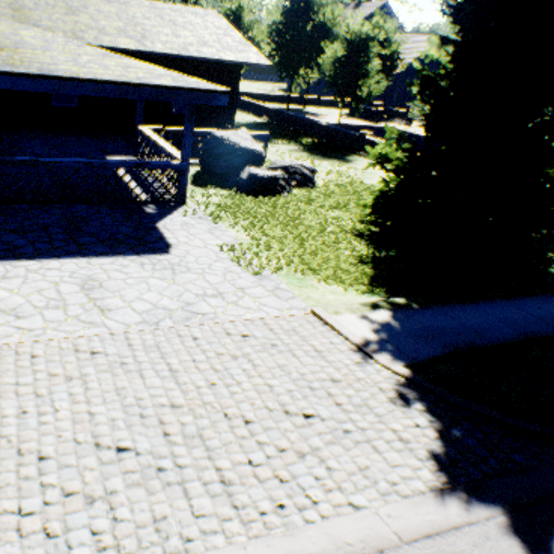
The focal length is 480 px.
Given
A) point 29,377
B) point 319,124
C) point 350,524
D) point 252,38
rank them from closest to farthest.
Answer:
point 350,524
point 29,377
point 319,124
point 252,38

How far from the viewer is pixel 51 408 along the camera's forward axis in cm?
496

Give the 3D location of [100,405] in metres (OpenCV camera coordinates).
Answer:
(-1.93, 1.38, 5.15)

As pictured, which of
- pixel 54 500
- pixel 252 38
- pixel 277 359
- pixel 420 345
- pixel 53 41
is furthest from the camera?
pixel 252 38

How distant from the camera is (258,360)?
6.54m

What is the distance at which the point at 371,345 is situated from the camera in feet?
24.1

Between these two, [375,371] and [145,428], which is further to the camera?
[375,371]

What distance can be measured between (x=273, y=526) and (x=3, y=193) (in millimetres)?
9015

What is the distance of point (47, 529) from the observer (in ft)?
12.6

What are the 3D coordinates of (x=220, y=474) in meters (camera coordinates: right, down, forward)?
(-0.57, 1.85, 4.76)

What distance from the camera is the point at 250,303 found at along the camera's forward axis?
799 centimetres

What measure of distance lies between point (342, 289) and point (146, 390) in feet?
15.1

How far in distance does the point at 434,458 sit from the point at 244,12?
36.6m

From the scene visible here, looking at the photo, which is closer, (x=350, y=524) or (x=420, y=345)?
(x=350, y=524)

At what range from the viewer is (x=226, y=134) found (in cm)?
1453

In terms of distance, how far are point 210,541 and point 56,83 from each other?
8535 mm

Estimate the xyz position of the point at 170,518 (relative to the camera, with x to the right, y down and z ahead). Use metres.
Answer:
(-0.93, 2.03, 4.24)

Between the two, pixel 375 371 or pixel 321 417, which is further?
pixel 375 371

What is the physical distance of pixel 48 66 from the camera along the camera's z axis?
8.98 metres

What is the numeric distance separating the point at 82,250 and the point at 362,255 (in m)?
5.86

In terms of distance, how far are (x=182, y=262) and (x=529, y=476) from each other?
5.84 meters

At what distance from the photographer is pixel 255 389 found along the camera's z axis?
5965 millimetres

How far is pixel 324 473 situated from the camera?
5.09 m
